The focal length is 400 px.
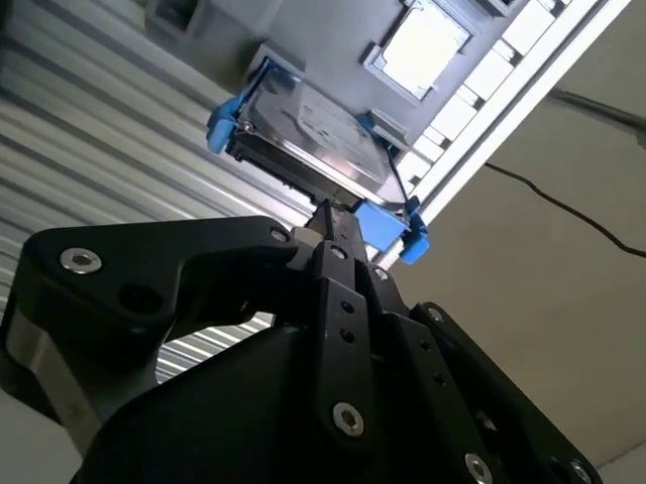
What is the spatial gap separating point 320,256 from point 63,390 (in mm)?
68

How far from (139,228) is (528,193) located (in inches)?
53.02

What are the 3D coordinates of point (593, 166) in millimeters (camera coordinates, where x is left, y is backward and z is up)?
(-818, -1192, 221)

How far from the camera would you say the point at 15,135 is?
0.333 metres

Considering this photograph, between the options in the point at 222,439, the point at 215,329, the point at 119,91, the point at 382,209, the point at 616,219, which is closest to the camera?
the point at 222,439

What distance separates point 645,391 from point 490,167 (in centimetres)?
142.3

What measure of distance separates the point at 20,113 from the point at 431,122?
33.6 centimetres

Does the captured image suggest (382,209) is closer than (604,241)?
Yes

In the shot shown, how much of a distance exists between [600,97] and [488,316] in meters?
0.821

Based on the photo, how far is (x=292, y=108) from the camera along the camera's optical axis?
217mm

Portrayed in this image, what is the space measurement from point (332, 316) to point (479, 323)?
160.7 cm

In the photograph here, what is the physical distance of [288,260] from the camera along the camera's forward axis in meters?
0.112

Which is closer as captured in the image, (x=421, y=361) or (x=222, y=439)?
(x=222, y=439)

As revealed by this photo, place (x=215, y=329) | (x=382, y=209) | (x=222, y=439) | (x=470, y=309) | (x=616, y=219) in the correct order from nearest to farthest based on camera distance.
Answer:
(x=222, y=439), (x=382, y=209), (x=215, y=329), (x=616, y=219), (x=470, y=309)

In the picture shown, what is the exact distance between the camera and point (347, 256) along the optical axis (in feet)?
0.404

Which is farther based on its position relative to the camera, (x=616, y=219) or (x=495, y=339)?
(x=495, y=339)

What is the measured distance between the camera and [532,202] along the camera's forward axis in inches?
49.41

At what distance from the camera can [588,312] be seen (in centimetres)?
150.6

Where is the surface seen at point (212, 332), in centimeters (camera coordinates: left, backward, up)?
(12.6, -46.1, -10.7)

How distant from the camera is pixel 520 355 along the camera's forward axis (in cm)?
164.6

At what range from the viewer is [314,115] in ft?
0.762

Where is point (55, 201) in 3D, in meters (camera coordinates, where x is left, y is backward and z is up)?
(0.246, -0.366, 0.036)

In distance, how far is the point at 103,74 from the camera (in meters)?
0.307
